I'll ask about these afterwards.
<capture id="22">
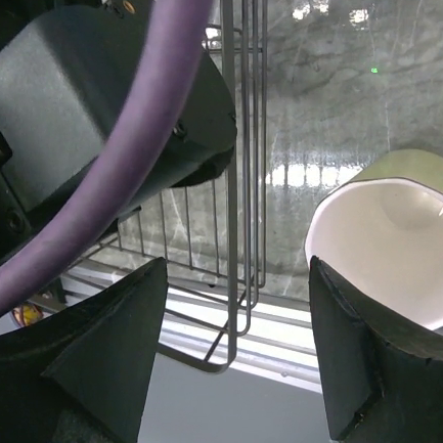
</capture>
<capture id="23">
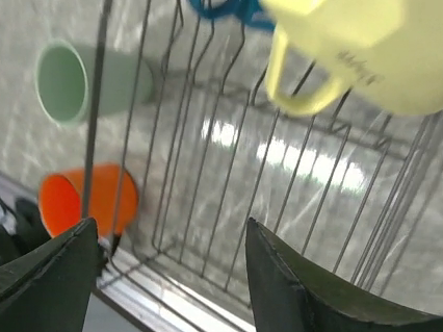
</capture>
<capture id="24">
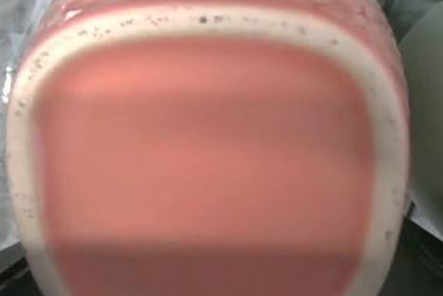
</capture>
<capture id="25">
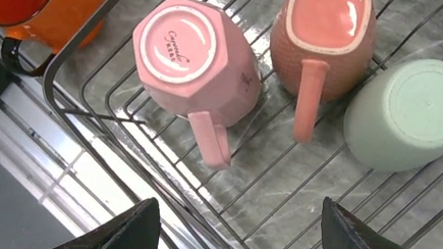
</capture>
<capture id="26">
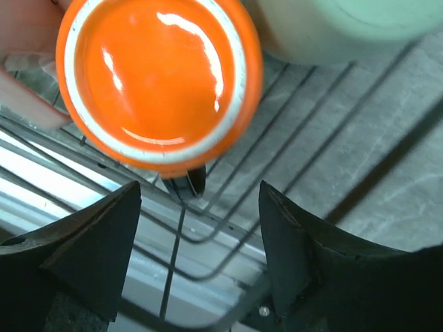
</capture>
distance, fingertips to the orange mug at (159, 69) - 6.4 centimetres.
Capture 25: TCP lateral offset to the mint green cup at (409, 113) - Right 9.6 centimetres.
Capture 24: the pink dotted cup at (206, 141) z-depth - 6.9 centimetres.
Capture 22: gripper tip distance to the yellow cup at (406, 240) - 18.6 centimetres.
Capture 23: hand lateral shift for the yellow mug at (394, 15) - Right 8.7 centimetres.
